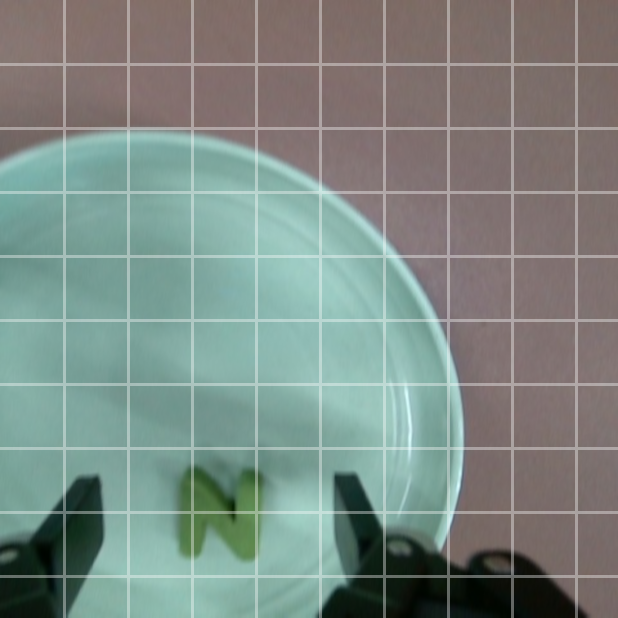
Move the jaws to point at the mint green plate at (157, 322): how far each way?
Left 2.1 cm, up 5.5 cm
